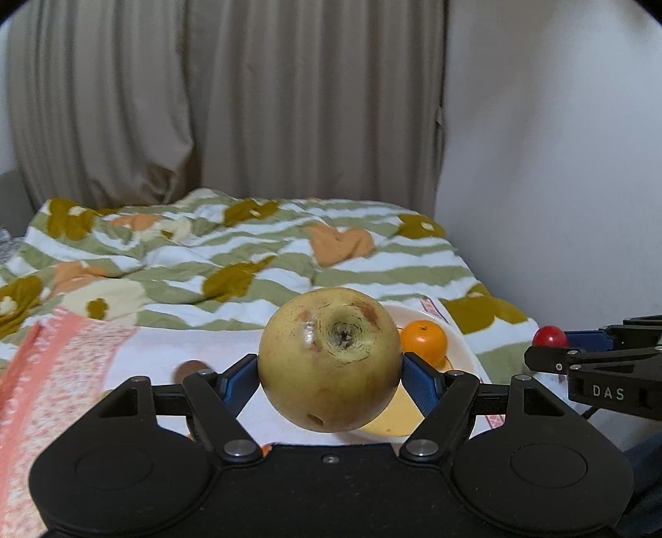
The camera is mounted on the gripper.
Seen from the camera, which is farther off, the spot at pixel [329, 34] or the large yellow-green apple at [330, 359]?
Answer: the spot at pixel [329, 34]
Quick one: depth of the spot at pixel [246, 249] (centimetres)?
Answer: 90.8 cm
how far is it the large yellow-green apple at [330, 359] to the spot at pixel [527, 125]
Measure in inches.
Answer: 38.4 in
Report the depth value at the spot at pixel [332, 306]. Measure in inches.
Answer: 5.0 in
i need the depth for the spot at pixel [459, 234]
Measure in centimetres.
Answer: 119.2 cm
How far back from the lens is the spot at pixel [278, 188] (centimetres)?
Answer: 138.9 cm
